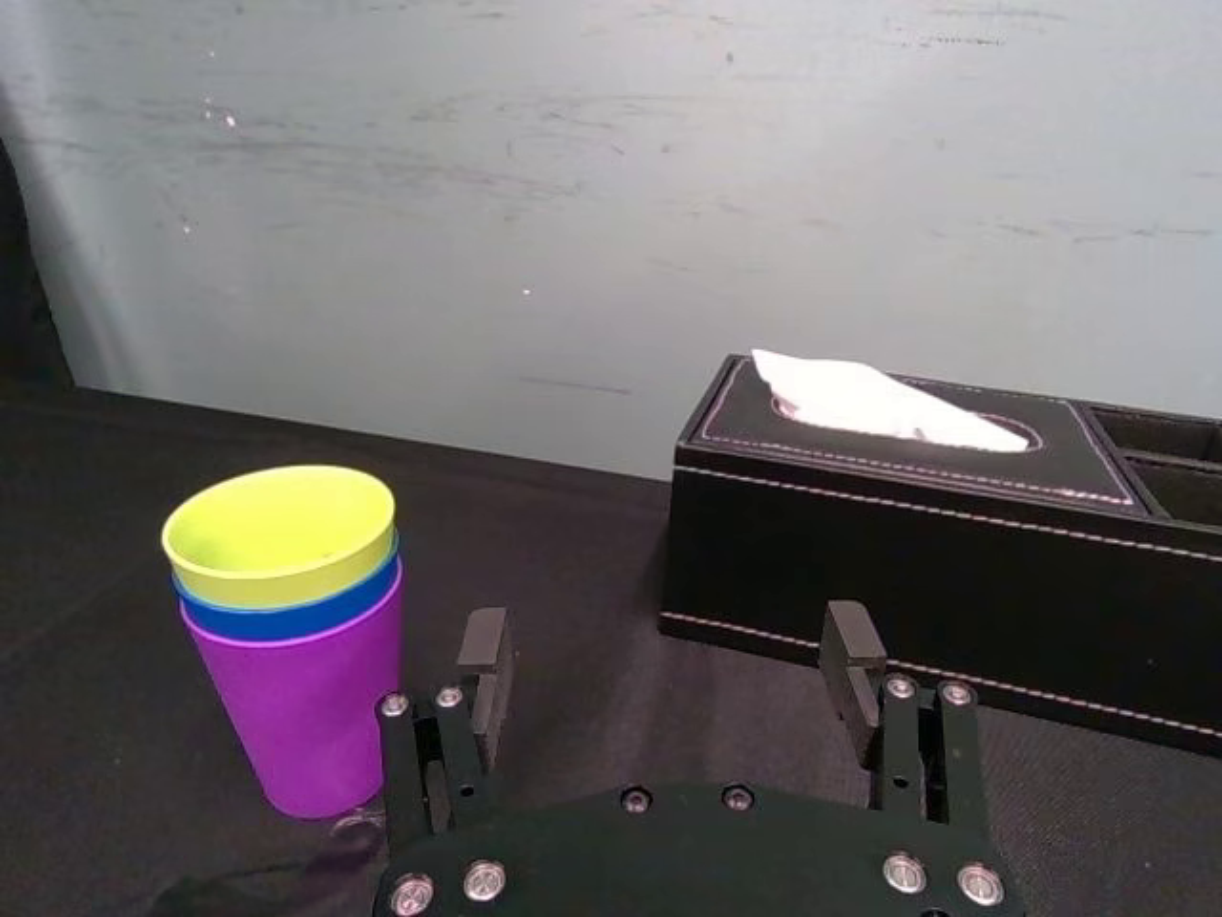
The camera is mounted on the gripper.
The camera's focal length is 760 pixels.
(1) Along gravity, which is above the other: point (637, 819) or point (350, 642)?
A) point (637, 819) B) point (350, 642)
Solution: A)
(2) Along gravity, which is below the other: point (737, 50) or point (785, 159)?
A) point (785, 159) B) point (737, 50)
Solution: A)
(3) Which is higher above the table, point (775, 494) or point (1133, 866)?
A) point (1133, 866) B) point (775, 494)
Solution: B)
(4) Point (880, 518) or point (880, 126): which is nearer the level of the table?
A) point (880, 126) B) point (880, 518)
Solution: B)
